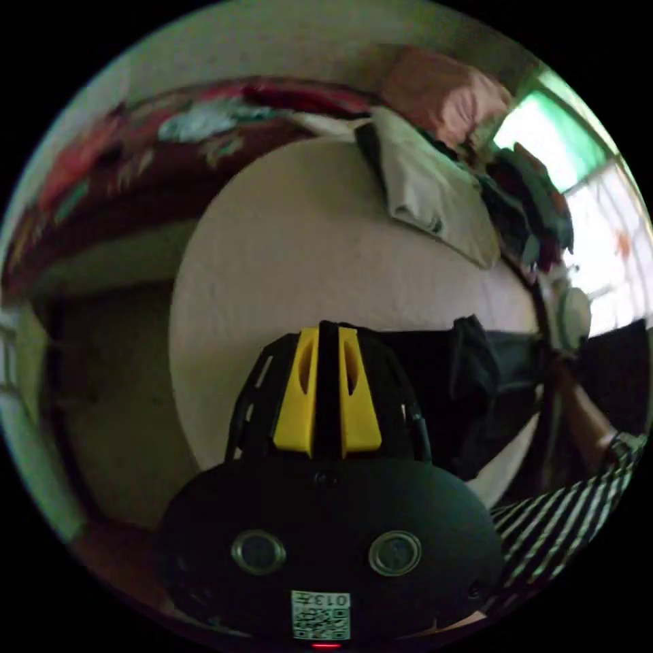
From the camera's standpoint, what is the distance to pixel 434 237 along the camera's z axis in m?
0.33

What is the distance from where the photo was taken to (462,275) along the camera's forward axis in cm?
33.2

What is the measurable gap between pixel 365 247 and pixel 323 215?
0.259ft

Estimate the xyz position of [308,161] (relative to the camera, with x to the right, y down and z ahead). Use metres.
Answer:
(-0.042, -0.325, 0.277)

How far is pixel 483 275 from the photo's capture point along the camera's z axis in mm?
370

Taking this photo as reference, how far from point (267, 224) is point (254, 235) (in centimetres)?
2.5

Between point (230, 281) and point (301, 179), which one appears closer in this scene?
point (230, 281)

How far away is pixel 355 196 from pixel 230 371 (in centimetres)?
32.9

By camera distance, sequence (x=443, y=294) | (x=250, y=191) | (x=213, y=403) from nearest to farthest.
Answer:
(x=213, y=403) < (x=250, y=191) < (x=443, y=294)

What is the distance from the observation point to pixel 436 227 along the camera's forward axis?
0.970 ft

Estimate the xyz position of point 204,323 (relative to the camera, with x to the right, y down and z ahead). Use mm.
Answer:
(-131, -8, 171)

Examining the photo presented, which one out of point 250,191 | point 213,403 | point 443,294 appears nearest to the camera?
point 213,403

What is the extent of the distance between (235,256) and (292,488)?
22.8cm

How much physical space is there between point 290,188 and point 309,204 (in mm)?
46

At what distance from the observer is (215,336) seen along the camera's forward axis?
6.79 inches

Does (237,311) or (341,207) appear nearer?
(237,311)

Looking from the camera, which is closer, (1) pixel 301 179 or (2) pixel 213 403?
(2) pixel 213 403

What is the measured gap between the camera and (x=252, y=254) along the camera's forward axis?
0.672 ft

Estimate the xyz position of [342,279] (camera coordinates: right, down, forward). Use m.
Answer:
(0.015, -0.065, 0.234)

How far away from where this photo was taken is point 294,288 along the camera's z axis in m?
0.21

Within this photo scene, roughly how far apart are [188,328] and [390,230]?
325 mm

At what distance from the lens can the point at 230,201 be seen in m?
0.21

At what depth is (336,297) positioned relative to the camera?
225mm
